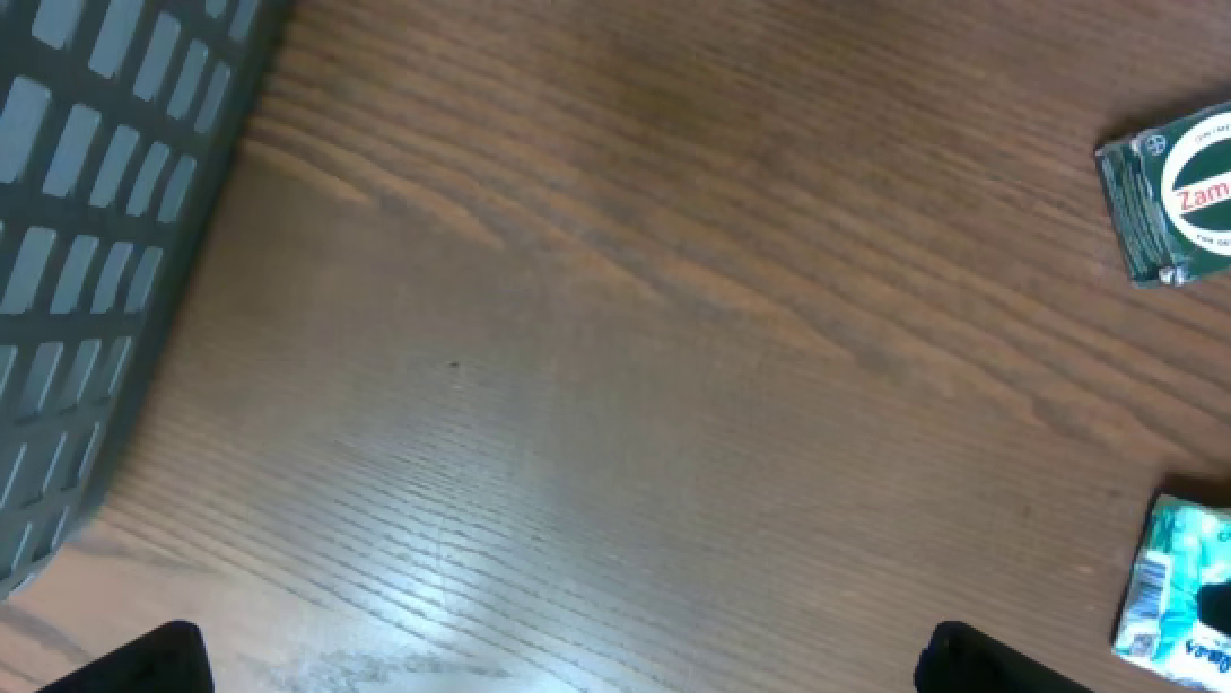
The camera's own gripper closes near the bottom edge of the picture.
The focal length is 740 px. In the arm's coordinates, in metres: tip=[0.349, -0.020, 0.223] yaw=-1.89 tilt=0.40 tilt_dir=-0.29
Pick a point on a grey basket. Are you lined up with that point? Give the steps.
Grey basket: at (37, 116)
Where the gripper would land: (560, 453)
Gap right in the image ≈ -0.131 m
Gap up in the image ≈ 0.101 m
Image right, in the arm's axes = (cos(yaw), sin(yaw)) = (cos(-1.89), sin(-1.89)) = (-0.314, -0.949)
Image up, in the arm's axes = (-sin(yaw), cos(yaw)) = (0.949, -0.314)
Move = gap right · image right + gap up · image up = -0.131 · (-0.314, -0.949) + 0.101 · (0.949, -0.314) = (0.137, 0.093) m
New position = tip + move = (0.349, -0.020) + (0.137, 0.093) = (0.486, 0.073) m
Length of the move = √(0.137² + 0.093²) = 0.166 m
Lined up (within 0.02 m)? 0.166 ≥ 0.02, so no
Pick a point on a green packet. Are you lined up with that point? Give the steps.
Green packet: at (1186, 172)
Where the gripper would land: (560, 453)
Gap right in the image ≈ 0.245 m
Gap up in the image ≈ 0.119 m
Image right, in the arm's axes = (cos(yaw), sin(yaw)) = (cos(-1.89), sin(-1.89)) = (-0.314, -0.949)
Image up, in the arm's axes = (-sin(yaw), cos(yaw)) = (0.949, -0.314)
Move = gap right · image right + gap up · image up = 0.245 · (-0.314, -0.949) + 0.119 · (0.949, -0.314) = (0.036, -0.270) m
New position = tip + move = (0.349, -0.020) + (0.036, -0.270) = (0.385, -0.290) m
Length of the move = √(0.036² + (-0.270)²) = 0.272 m
Lined up (within 0.02 m)? 0.272 ≥ 0.02, so no
